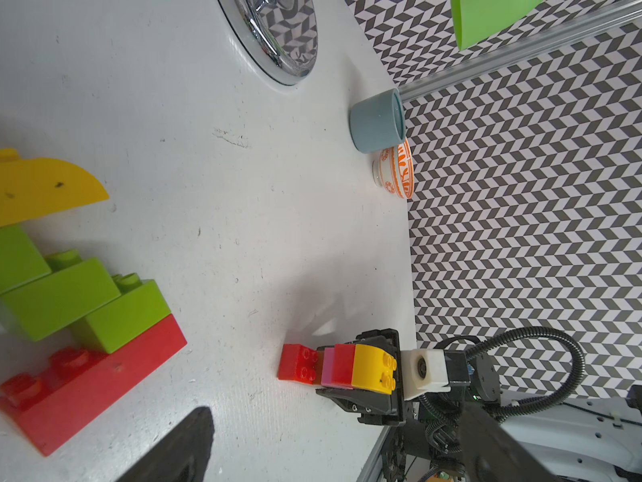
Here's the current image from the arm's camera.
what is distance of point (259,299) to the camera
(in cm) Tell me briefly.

That's 25.1 cm.

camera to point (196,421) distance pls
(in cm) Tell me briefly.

7.9 cm from the camera.

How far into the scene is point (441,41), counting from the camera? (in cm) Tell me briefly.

Somewhere near 62.1 cm.

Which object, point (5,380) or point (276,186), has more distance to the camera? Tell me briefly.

Point (276,186) is farther.

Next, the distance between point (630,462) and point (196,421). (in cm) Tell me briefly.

The distance is about 48.0 cm.

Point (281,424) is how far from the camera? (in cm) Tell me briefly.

That's 26.1 cm.

